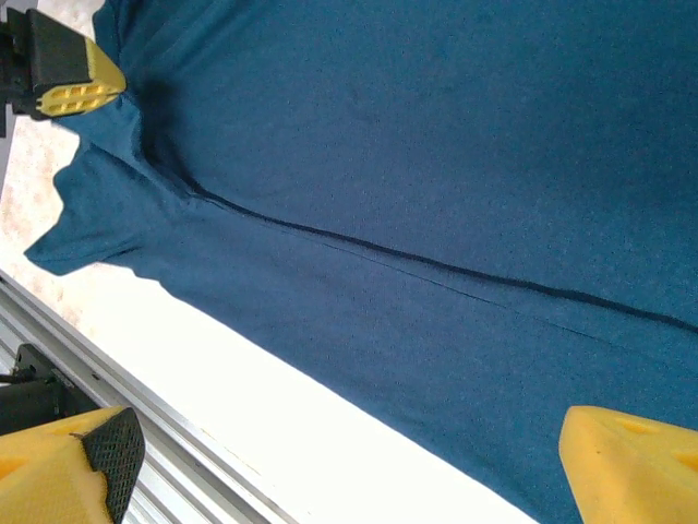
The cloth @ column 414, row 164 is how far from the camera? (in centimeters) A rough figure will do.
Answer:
26 cm
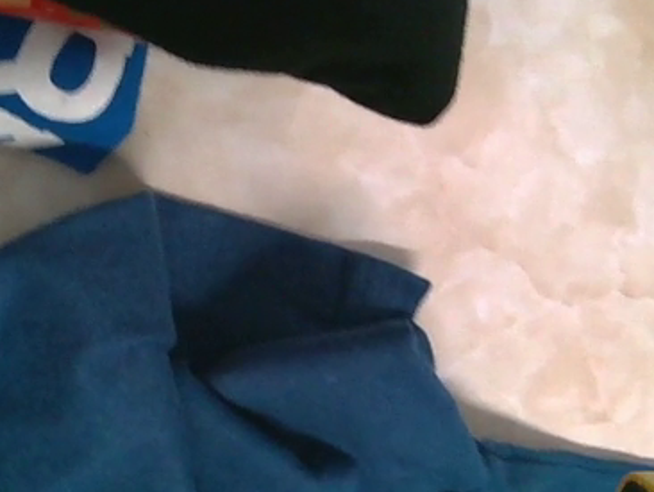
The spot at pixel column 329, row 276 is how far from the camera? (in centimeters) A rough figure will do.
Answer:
21 cm
